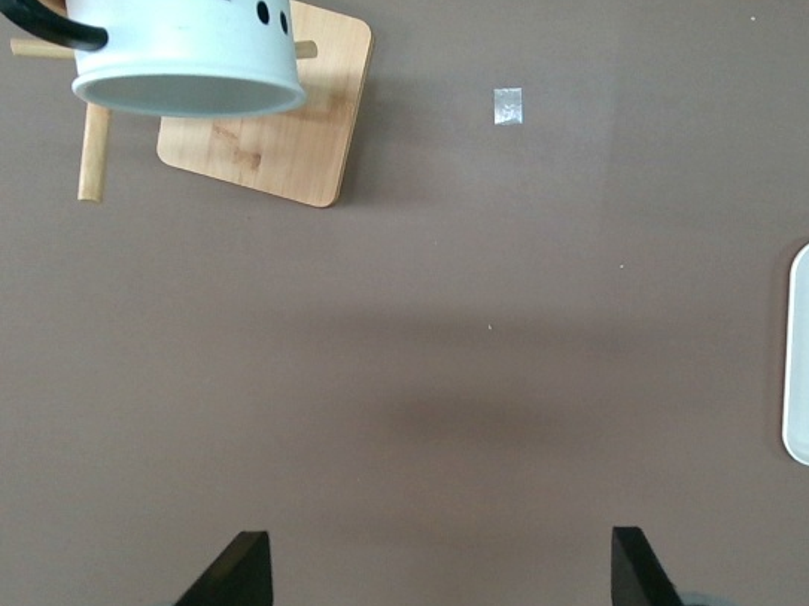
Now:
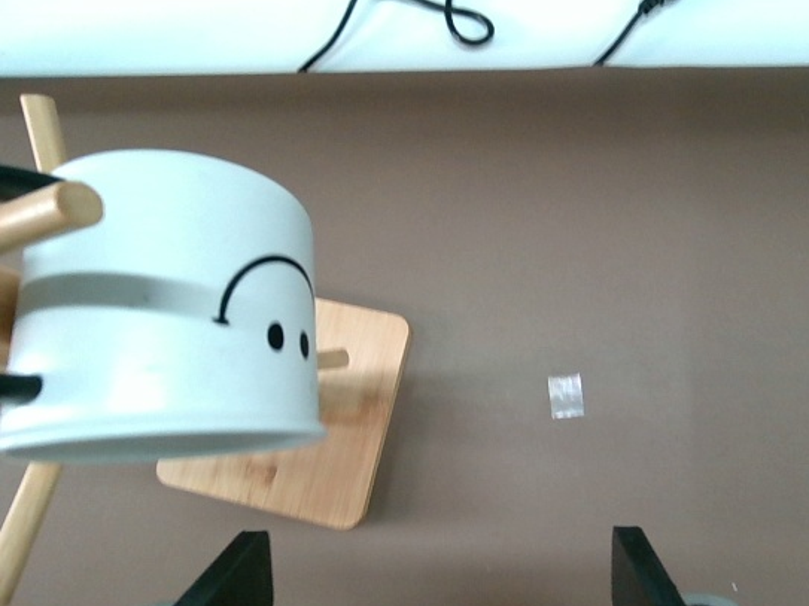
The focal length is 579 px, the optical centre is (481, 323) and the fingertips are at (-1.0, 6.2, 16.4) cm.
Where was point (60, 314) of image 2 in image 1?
out of view
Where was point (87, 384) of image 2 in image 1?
[138, 37]
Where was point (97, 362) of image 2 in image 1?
[141, 20]
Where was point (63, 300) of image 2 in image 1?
out of view
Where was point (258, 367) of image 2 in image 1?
[253, 34]
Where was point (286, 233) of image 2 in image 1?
out of view
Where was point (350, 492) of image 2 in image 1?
[325, 177]
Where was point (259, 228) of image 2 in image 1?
out of view
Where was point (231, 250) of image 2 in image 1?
out of view
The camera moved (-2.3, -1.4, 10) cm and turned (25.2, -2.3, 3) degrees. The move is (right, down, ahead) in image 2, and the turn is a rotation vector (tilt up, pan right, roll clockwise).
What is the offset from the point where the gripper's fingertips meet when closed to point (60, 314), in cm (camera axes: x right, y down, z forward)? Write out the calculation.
Same point in image 1: out of view, so can't triangulate
Estimated depth ≈ 15.2 cm
Right of the camera ≈ -11.2 cm
Down from the camera ≈ -0.2 cm
From the fingertips = (right, down, depth) - fingertips = (-11.2, -0.2, 15.2) - (-1.0, 6.2, 16.4) = (-10.2, -6.4, -1.2) cm
Is that point where the fingertips would close? no
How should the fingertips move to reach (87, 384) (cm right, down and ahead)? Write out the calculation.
Same point in image 1: (138, 37)
Lens distortion: small
Corrected for the turn = (138, 37) rotated by (-25.2, 2.3, -3) degrees = (193, 330)
Disparity in x = 193 - 87 = 106 px
Pixels from centre = 193 - 481 = -288 px
Depth = (focal length · move right - pixels from centre · move ahead) / disparity = (579 · (-2.3) - (-288) · 10) / 106 = (-1331.7 - (-2880)) / 106 = 1548.3 / 106 = 14.6 cm
Right of the camera ≈ -10.1 cm
Down from the camera ≈ 1.6 cm
From the fingertips = (right, down, depth) - fingertips = (-10.1, 1.6, 14.6) - (-1.0, 6.2, 16.4) = (-9.1, -4.6, -1.8) cm
Is that point where the fingertips would close? no
